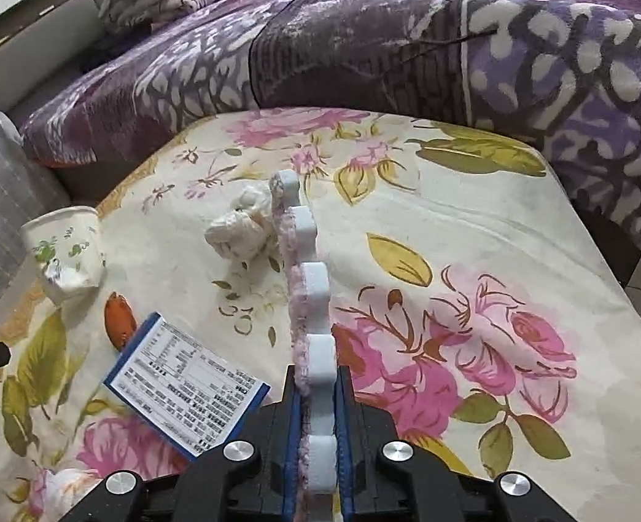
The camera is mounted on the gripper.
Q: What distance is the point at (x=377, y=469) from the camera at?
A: roughly 70mm
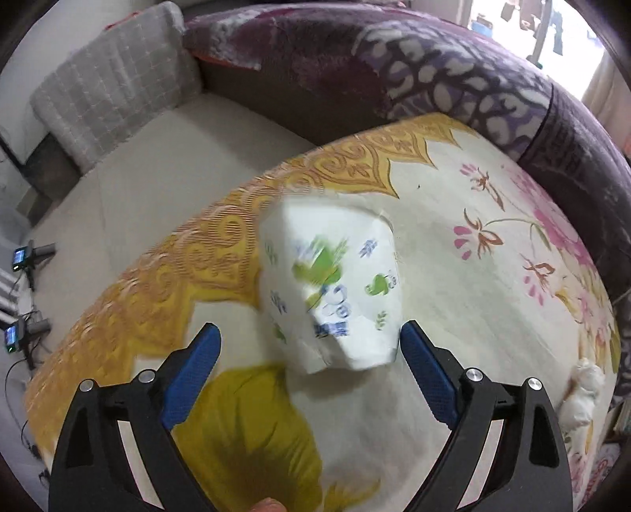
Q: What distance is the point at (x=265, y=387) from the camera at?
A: roughly 119mm
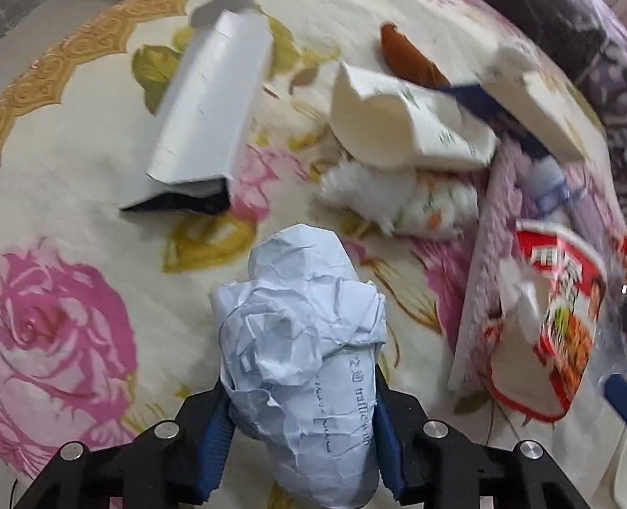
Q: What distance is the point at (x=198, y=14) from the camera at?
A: roughly 174mm
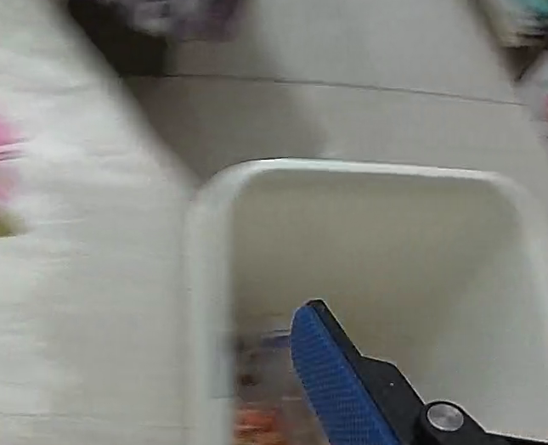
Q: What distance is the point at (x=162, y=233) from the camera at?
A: roughly 240mm
